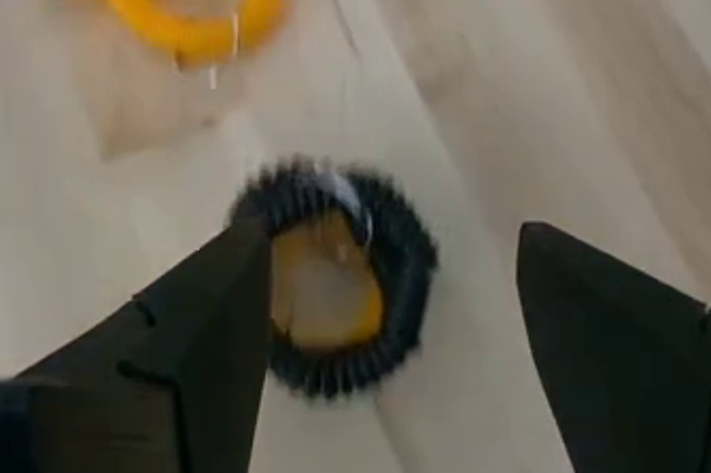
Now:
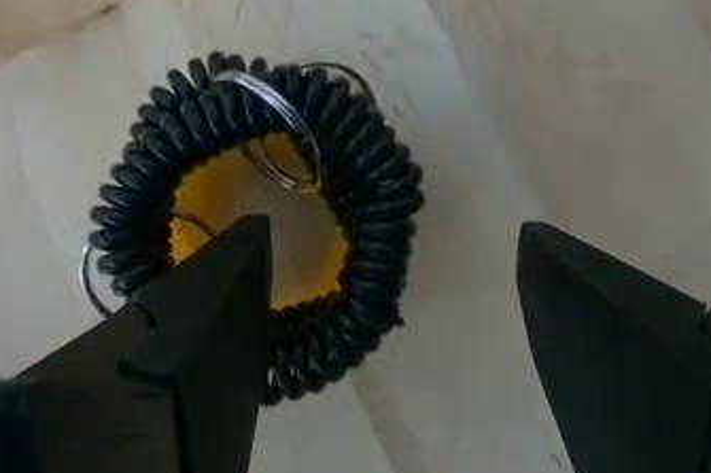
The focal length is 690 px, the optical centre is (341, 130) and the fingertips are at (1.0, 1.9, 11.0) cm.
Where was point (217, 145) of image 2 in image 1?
[289, 220]
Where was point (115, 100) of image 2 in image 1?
[210, 189]
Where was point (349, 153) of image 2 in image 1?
[386, 226]
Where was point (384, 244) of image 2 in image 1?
[410, 290]
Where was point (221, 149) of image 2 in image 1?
[292, 223]
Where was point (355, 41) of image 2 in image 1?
[387, 159]
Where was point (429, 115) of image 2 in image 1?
[440, 215]
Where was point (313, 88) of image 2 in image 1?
[361, 178]
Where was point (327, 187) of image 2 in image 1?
[370, 251]
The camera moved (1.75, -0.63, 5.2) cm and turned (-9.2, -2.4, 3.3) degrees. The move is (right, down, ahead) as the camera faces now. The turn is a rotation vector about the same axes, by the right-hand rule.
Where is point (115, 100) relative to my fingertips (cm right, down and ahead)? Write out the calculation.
Match in image 1: (210, 189)
Lens distortion: small
With the camera's turn undone = (210, 189) rotated by (9.2, 2.4, -3.3) degrees = (240, 85)
Parallax in x = 240 - 115 = 125 px
Pixels from centre = 240 - 341 = -101 px
Depth = (focal length × move right - pixels from centre × move ahead) / parallax = (690 × 1.75 - (-101) × 5.2) / 125 = (1207.5 - (-525.2)) / 125 = 1732.7 / 125 = 13.9 cm
Right of the camera = (x - centre x) × depth / focal length = (115 - 341) × 13.9 / 690 = -4.6 cm
Down from the camera = (y - centre y) × depth / focal length = (100 - 130) × 13.9 / 690 = -0.6 cm
Offset = (right, down, depth) - fingertips = (-4.6, -0.6, 13.9) - (1.0, 1.9, 11.0) = (-5.6, -2.5, 2.9) cm
Between the fingers? no
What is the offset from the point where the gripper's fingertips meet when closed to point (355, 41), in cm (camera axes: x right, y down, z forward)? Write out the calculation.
Match in image 1: (387, 159)
Lens distortion: small
With the camera's turn undone = (387, 159) rotated by (9.2, 2.4, -3.3) degrees = (415, 44)
Parallax in x = 415 - 355 = 60 px
Pixels from centre = 415 - 341 = 74 px
Depth = (focal length × move right - pixels from centre × move ahead) / parallax = (690 × 1.75 - 74 × 5.2) / 60 = (1207.5 - 384.8) / 60 = 822.7 / 60 = 13.7 cm
Right of the camera = (x - centre x) × depth / focal length = (355 - 341) × 13.7 / 690 = 0.3 cm
Down from the camera = (y - centre y) × depth / focal length = (41 - 130) × 13.7 / 690 = -1.8 cm
Offset = (right, down, depth) - fingertips = (0.3, -1.8, 13.7) - (1.0, 1.9, 11.0) = (-0.7, -3.7, 2.7) cm
Between the fingers? no
